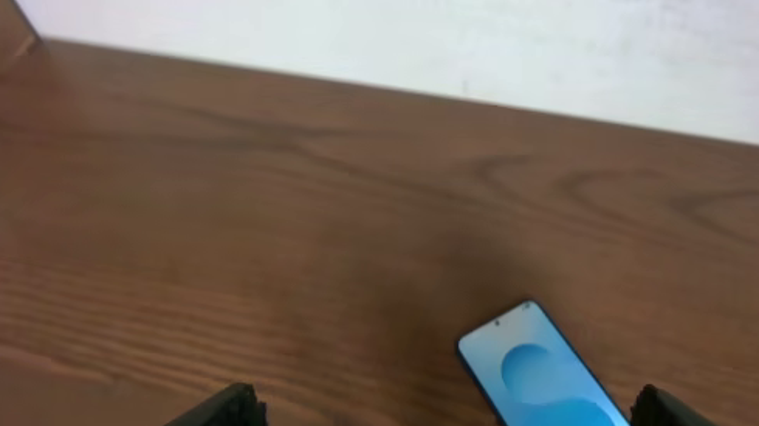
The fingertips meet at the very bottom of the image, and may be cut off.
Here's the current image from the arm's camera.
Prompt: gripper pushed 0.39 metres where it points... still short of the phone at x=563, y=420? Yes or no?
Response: No

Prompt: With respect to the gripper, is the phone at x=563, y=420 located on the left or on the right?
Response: Right

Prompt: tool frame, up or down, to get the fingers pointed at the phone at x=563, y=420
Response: Down

